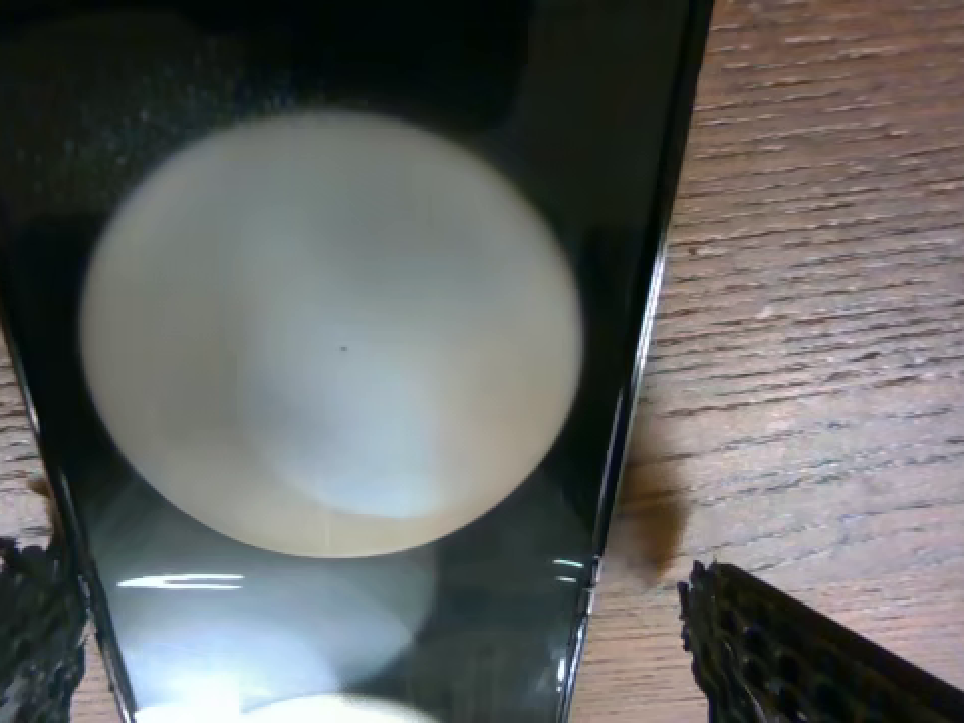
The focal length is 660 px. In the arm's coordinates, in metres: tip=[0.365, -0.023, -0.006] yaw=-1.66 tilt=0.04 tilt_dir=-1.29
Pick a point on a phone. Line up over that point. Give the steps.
Phone: at (428, 633)
Where the gripper would land: (393, 584)
Offset right in the picture ≈ 0.006 m
Offset up in the picture ≈ -0.012 m
Picture right, in the arm's axes = (cos(yaw), sin(yaw)) = (cos(-1.66), sin(-1.66)) = (-0.089, -0.996)
Picture up, in the arm's axes = (-sin(yaw), cos(yaw)) = (0.996, -0.089)
Move = offset right × picture right + offset up × picture up = 0.006 × (-0.089, -0.996) + (-0.012) × (0.996, -0.089) = (-0.012, -0.005) m
Target = tip + move = (0.365, -0.023) + (-0.012, -0.005) = (0.353, -0.028) m
Distance to move = √((-0.012)² + (-0.005)²) = 0.013 m
Already lined up (within 0.02 m)? 0.013 < 0.02, so yes
